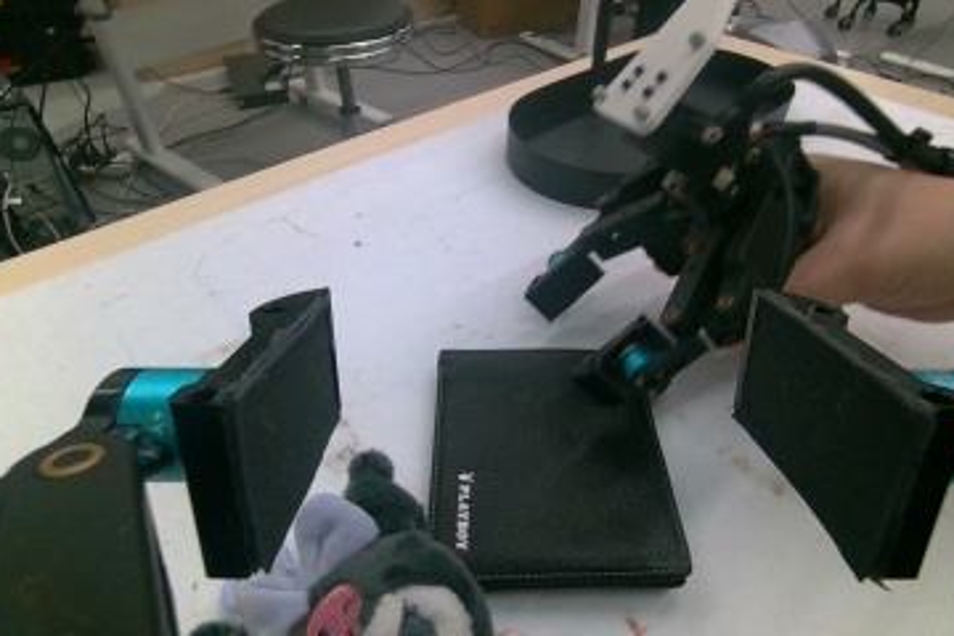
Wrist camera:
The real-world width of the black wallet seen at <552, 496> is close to 9.4 cm.
